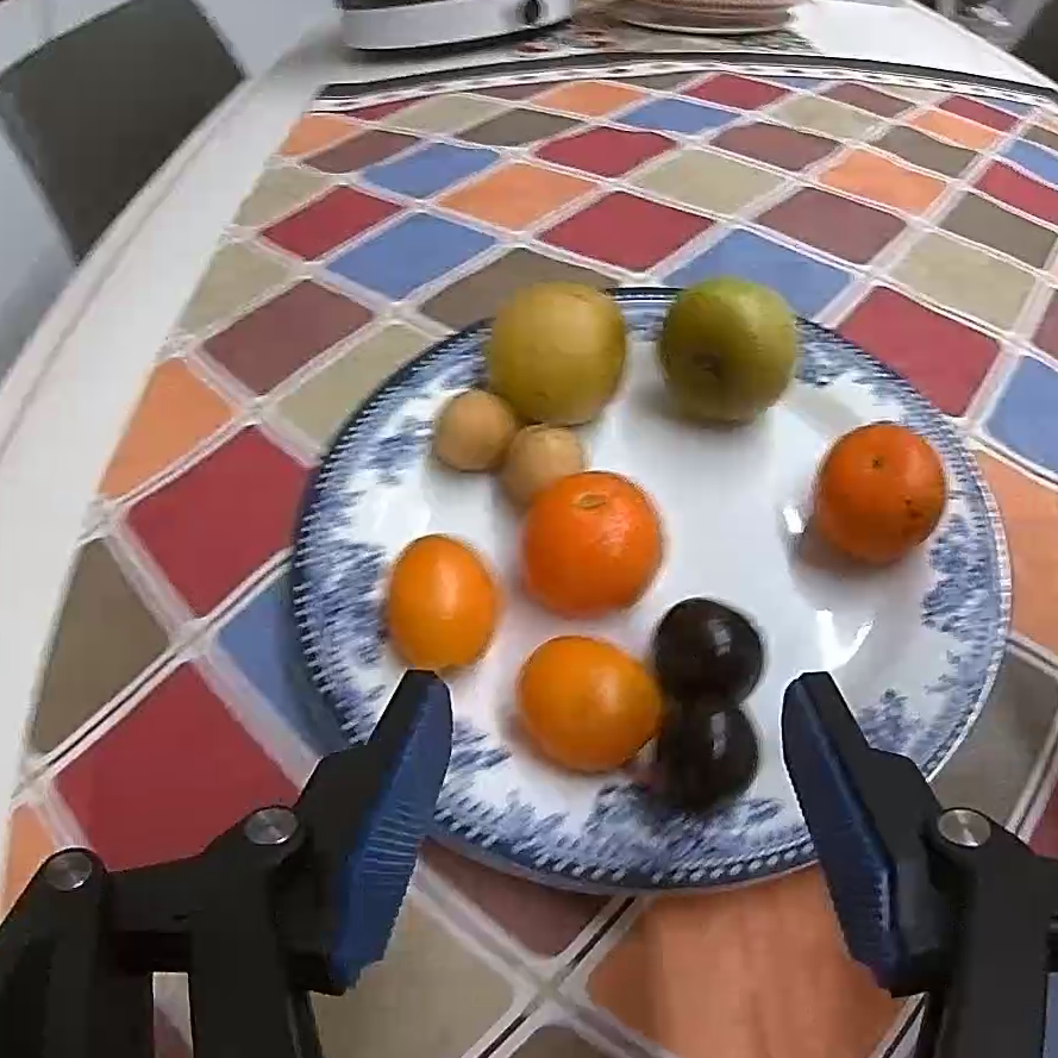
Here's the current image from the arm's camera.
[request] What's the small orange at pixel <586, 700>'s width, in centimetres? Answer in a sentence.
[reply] A grasp on the small orange at pixel <586, 700> requires a jaw opening of about 3.5 centimetres.
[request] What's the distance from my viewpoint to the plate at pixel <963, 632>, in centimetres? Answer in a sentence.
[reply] The plate at pixel <963, 632> lies at roughly 18.8 centimetres from the camera.
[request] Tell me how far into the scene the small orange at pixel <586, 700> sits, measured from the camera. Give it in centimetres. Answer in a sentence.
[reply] The small orange at pixel <586, 700> has a depth from the camera of 16.5 centimetres.
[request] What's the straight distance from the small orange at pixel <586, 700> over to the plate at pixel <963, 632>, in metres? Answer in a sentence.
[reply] The distance from the small orange at pixel <586, 700> to the plate at pixel <963, 632> is 0.108 metres.
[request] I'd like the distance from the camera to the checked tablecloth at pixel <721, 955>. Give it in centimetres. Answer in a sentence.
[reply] The checked tablecloth at pixel <721, 955> is at a depth of 14.8 centimetres.
